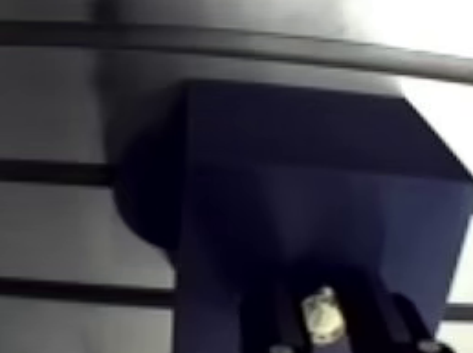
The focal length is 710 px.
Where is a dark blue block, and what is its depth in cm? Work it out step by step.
Location: (325, 181)
Edges: (178, 223), (462, 241)
Apparent size = √((462 - 178)² + (241 - 223)²) = 285 px
True size ≈ 7.4 cm
Depth = focal length × true size / apparent size = 710 × 7.4 / 285 = 18.4 cm
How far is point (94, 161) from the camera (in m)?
0.240
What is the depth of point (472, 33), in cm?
21.6
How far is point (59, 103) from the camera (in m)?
0.230
